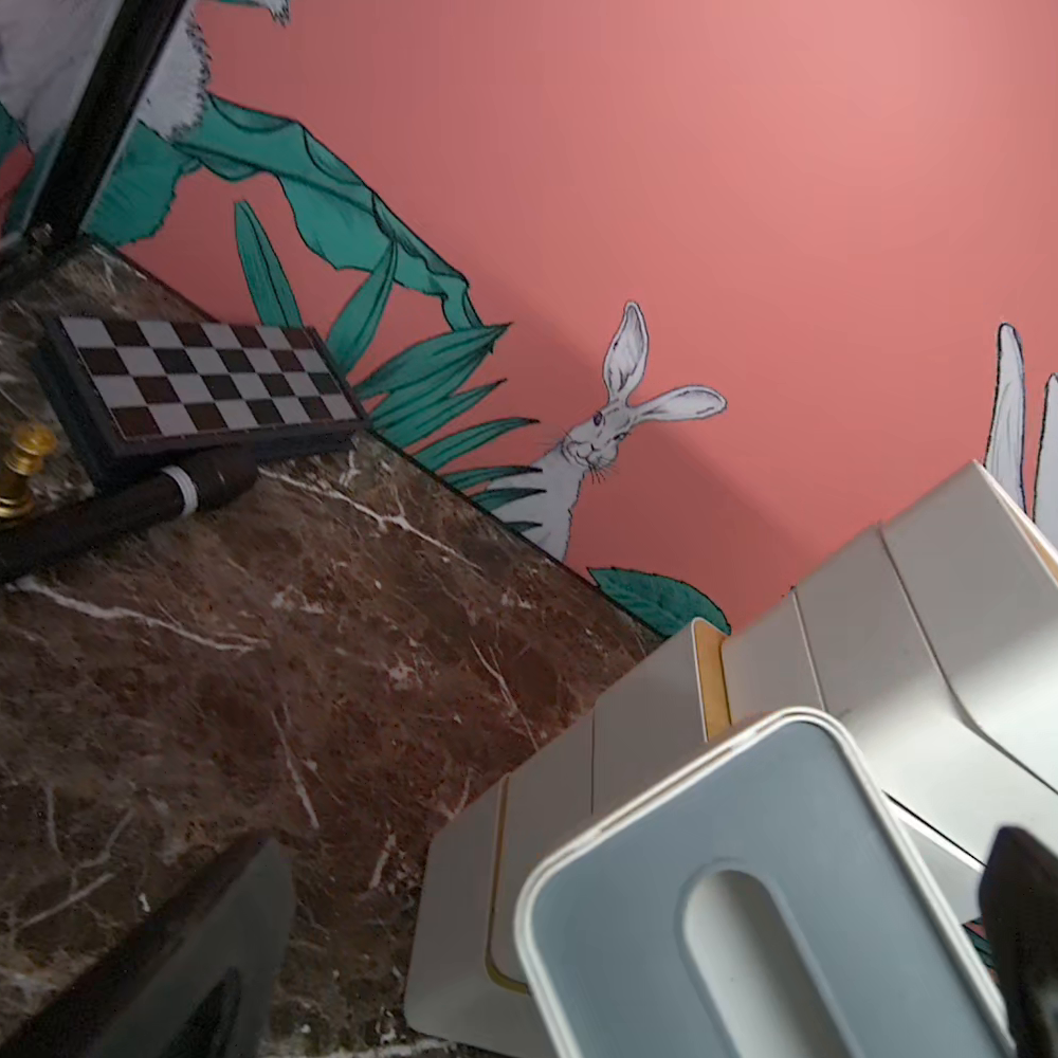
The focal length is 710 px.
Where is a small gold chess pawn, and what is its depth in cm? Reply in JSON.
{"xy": [5, 497], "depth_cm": 45.6}
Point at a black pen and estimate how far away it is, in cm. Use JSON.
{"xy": [196, 485], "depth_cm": 53.8}
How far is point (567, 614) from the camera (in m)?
0.833
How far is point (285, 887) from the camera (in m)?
0.096
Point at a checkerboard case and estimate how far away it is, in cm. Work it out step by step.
Pixel: (153, 387)
Opposite edges: (54, 406), (330, 361)
Size in pixels = √((330 − 54)² + (406 − 361)²) = 280 px
Real size ≈ 23.6 cm
Depth = focal length × real size / size in pixels = 710 × 23.6 / 280 = 59.8 cm
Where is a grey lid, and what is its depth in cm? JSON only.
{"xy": [753, 969], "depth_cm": 22.5}
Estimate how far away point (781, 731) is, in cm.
24.0
